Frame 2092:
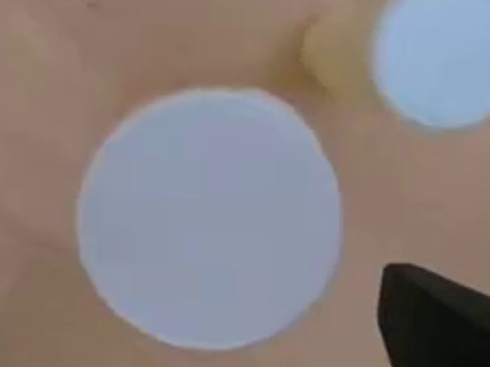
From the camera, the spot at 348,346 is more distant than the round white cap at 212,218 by 8.2 cm.
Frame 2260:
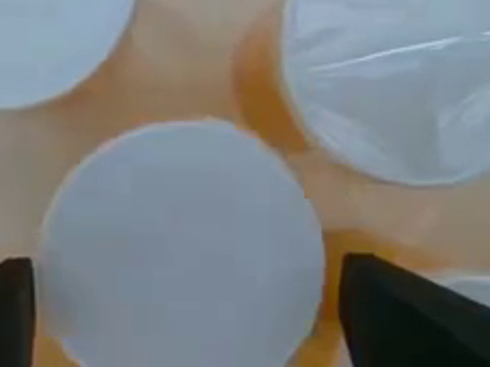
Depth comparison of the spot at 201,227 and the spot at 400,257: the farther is the spot at 400,257.
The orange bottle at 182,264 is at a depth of 10.4 cm.
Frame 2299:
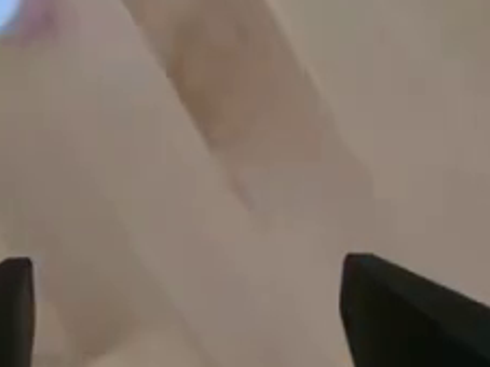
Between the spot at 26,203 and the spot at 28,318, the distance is 19.0 cm.
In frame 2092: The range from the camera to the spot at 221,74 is 18.1 cm.
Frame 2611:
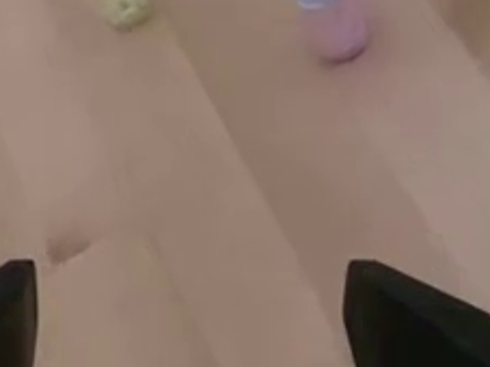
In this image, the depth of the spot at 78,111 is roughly 31.1 cm.
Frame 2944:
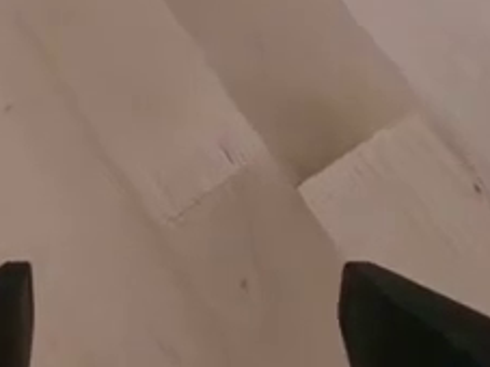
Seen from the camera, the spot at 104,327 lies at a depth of 25.0 cm.
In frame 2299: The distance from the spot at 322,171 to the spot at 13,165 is 12.5 cm.
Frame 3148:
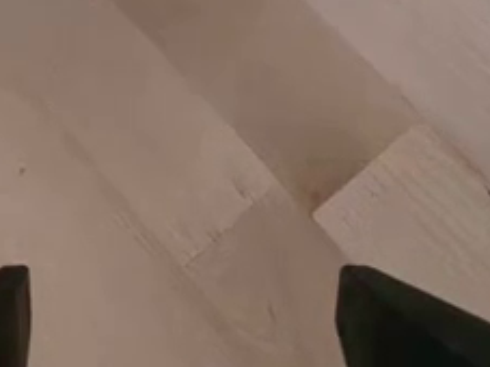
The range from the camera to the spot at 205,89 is 24.6 cm.
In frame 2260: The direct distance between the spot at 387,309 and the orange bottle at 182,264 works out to 2.9 cm.
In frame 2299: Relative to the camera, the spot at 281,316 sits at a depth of 29.5 cm.
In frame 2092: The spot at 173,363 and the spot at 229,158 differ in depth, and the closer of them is the spot at 229,158.
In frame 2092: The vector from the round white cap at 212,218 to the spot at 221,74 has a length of 7.2 cm.
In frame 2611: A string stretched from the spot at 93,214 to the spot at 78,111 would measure 5.0 cm.
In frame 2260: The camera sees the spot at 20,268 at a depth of 9.8 cm.
